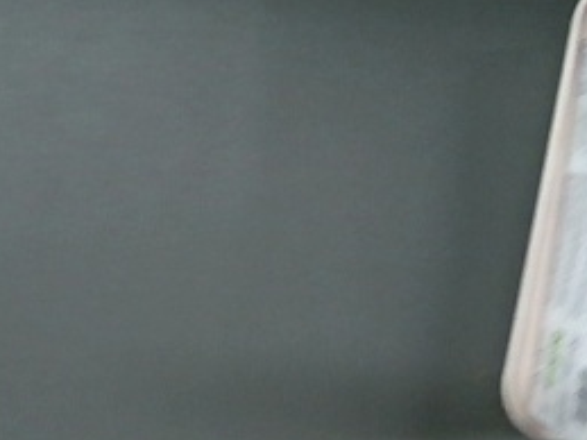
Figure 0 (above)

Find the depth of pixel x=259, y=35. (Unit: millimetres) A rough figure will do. 501 mm or so.
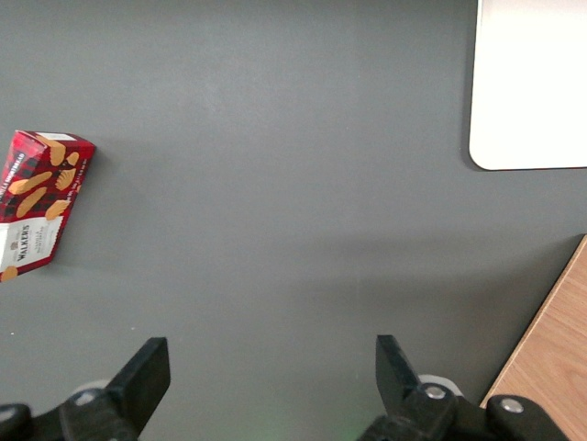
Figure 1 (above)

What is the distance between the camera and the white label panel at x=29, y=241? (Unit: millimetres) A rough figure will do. I'd estimate 516 mm.
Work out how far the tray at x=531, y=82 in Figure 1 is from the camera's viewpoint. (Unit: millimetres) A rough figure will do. I'd say 499 mm.
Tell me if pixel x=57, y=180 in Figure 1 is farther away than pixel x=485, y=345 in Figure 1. nope
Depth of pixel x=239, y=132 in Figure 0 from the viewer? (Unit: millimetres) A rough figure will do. Roughly 502 mm.
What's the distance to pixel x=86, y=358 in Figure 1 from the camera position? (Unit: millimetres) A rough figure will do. Close to 614 mm.
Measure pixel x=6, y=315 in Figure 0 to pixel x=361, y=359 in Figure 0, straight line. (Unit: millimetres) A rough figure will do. 208 mm or so.
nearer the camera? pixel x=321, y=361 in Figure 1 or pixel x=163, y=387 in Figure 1 Should be pixel x=163, y=387 in Figure 1.
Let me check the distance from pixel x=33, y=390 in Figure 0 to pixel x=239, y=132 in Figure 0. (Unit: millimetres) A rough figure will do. roughly 191 mm
